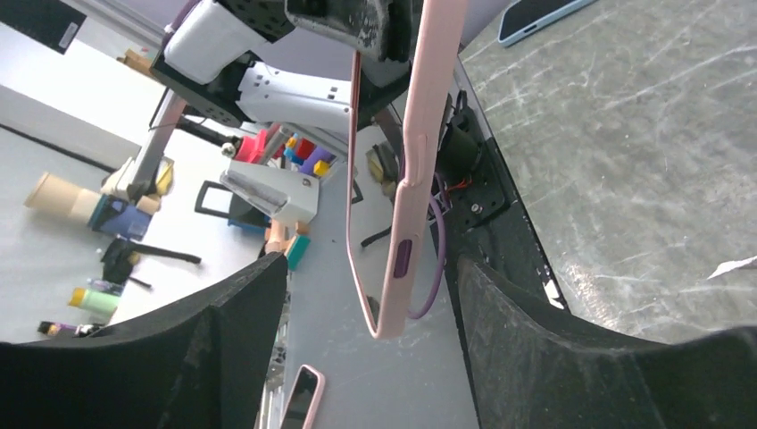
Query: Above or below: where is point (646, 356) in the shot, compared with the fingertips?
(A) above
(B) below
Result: B
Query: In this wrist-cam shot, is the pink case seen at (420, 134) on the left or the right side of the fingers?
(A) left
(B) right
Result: B
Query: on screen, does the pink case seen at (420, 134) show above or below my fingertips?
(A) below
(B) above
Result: B
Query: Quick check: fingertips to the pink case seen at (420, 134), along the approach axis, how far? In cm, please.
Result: 1.5 cm
